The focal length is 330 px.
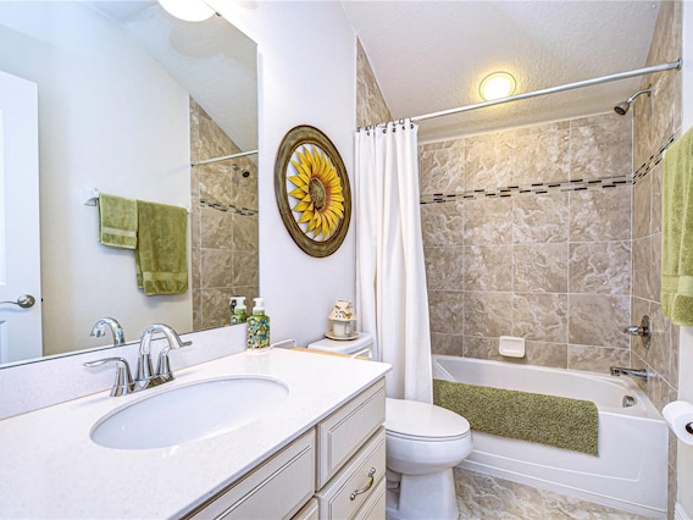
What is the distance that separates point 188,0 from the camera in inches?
45.7

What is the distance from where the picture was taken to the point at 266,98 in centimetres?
146

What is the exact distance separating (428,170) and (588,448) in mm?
2105

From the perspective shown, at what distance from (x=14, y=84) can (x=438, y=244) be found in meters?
2.44

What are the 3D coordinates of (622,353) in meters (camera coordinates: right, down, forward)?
(1.82, 0.61, 2.08)

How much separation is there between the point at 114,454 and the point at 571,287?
2.57 meters

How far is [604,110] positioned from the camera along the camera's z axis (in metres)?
2.11

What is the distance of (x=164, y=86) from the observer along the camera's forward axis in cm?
108

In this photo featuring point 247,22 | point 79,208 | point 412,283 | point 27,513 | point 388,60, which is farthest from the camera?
point 388,60

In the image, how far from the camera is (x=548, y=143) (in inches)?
90.3

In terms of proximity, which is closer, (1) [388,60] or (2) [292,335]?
(2) [292,335]

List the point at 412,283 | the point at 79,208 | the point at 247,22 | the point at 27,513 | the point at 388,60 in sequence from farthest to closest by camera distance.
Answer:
the point at 388,60, the point at 412,283, the point at 247,22, the point at 79,208, the point at 27,513

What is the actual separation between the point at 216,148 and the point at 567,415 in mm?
2041

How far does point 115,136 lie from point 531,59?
88.0 inches

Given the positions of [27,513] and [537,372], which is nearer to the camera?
[27,513]

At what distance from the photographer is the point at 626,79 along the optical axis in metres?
1.91

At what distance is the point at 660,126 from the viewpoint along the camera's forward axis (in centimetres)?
158

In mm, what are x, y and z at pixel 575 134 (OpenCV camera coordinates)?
(1590, -866, 2212)

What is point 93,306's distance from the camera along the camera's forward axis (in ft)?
2.93

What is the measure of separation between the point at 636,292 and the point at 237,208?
235 cm

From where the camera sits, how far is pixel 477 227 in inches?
99.7

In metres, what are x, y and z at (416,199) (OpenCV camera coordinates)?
(0.40, -0.34, 1.83)
